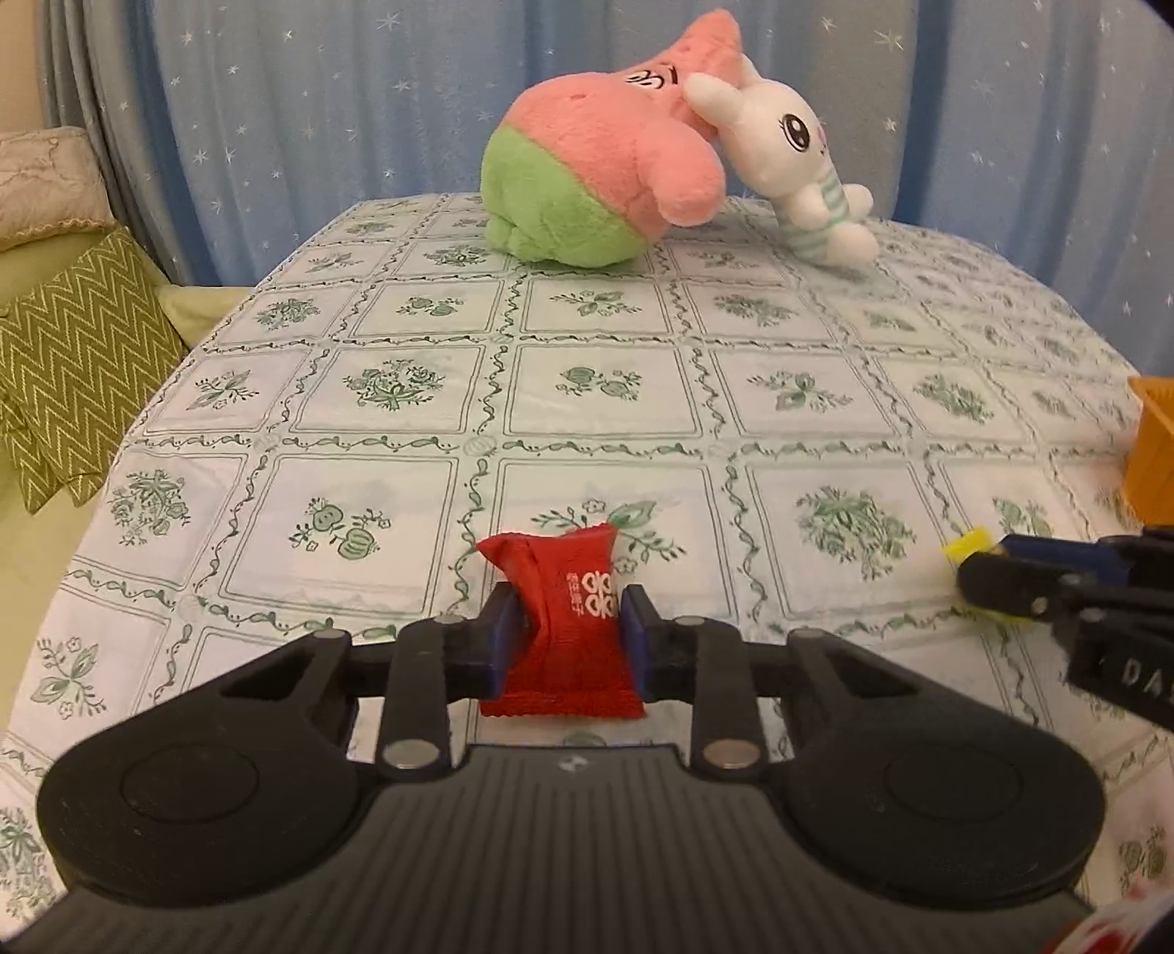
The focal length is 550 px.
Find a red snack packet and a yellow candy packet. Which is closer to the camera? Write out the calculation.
Red snack packet: at (565, 624), depth: about 13.3 cm
Yellow candy packet: at (968, 547), depth: about 15.5 cm
Compare the depths: 13.3 < 15.5
Closer to the camera: red snack packet
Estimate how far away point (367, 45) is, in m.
0.548
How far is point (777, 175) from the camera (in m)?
0.318
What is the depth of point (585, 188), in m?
0.288
